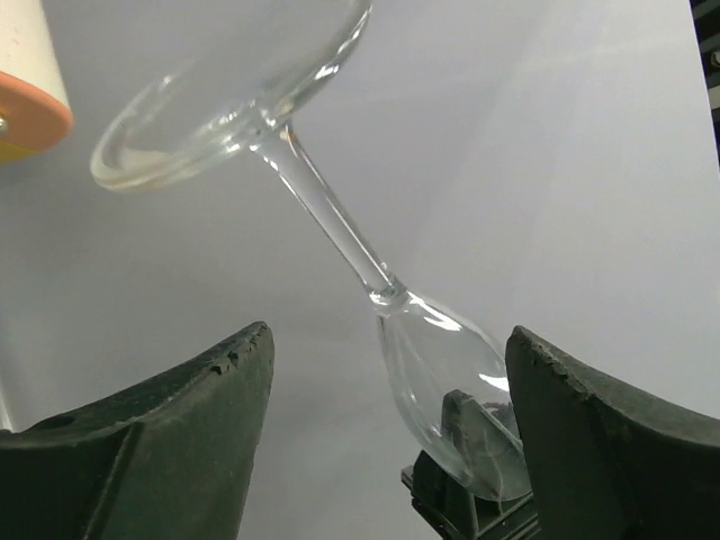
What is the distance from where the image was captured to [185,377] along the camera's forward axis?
100mm

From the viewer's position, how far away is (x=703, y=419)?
7.2 centimetres

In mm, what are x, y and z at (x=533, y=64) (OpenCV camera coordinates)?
(218, -256, 592)

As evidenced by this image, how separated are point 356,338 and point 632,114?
0.455m

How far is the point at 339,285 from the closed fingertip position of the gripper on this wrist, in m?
0.493

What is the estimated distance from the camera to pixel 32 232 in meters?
0.652

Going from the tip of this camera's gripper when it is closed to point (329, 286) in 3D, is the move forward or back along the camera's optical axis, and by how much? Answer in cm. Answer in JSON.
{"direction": "forward", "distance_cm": 49.3}

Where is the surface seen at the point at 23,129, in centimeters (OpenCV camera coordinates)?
(-30.9, -12.9, 46.8)

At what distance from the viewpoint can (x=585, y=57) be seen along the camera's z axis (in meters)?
0.587

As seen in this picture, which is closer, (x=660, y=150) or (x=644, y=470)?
(x=644, y=470)

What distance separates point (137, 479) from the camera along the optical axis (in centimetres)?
7.3

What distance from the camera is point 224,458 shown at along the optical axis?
0.108 metres

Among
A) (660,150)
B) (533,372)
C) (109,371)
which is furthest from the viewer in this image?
(109,371)

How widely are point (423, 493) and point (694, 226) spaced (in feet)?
1.759

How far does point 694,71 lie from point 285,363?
2.115ft

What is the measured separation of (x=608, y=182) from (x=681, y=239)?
0.121m

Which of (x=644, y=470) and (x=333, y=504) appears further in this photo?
(x=333, y=504)

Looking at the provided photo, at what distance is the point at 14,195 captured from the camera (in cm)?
64.8

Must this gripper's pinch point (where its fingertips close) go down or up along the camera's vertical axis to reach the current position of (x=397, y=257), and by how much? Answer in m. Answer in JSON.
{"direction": "up", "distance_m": 0.036}

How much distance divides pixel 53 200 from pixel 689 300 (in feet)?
2.729

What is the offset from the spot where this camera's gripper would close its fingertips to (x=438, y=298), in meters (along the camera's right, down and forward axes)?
(0.094, 0.018, 0.477)

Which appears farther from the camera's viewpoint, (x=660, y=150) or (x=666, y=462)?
(x=660, y=150)

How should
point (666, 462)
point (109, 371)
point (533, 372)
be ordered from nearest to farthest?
point (666, 462) → point (533, 372) → point (109, 371)

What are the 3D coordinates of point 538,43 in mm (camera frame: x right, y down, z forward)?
(223, -283, 590)

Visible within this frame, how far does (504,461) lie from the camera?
253 mm

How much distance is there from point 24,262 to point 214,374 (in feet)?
2.250

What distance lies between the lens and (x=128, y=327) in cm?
65.9
